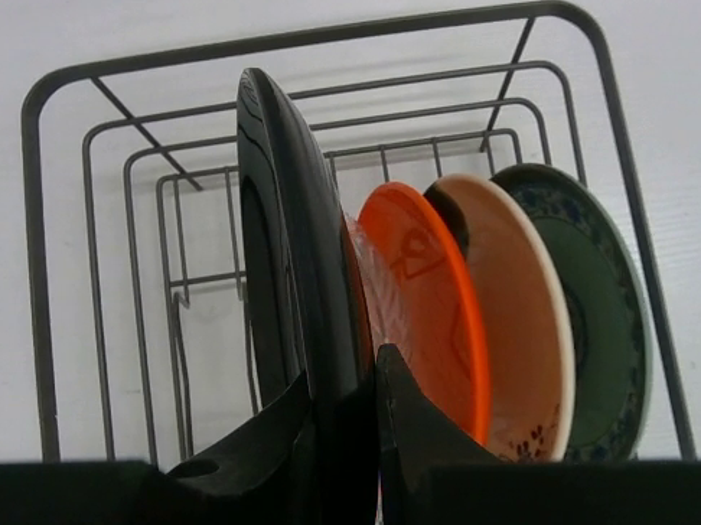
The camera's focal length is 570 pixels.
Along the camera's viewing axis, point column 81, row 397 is 338 millimeters out.
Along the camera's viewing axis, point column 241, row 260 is 347 millimeters out.
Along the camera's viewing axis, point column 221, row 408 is 333 millimeters out.
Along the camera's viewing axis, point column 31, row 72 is 374 millimeters out.
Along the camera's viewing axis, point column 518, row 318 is 213 millimeters out.
